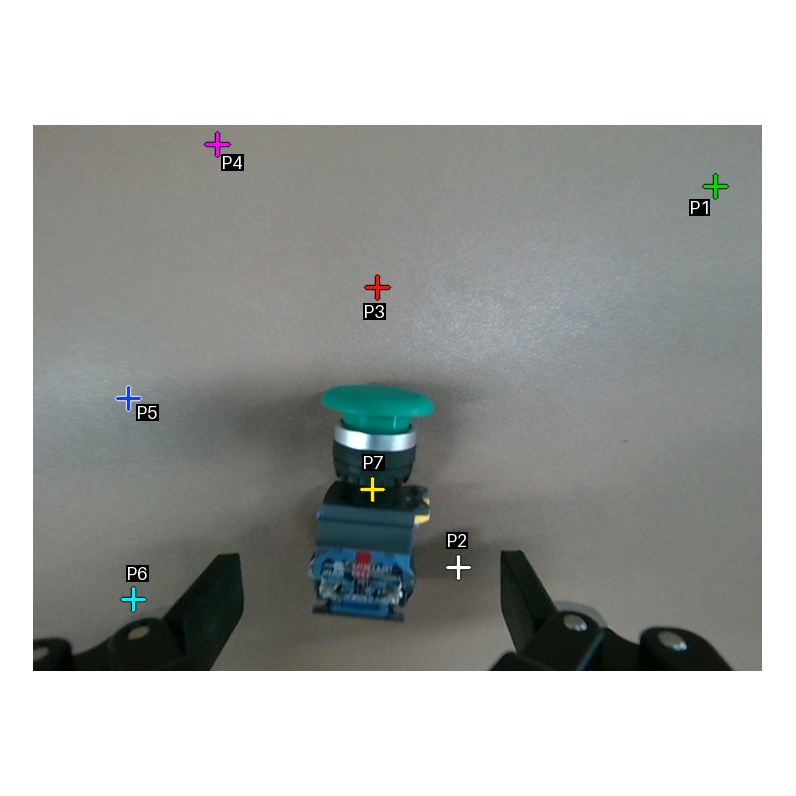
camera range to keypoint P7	15.4 centimeters
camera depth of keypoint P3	16.8 centimeters
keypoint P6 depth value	17.9 centimeters
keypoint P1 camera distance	16.3 centimeters
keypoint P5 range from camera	17.3 centimeters
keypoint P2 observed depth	17.7 centimeters
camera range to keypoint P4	16.5 centimeters
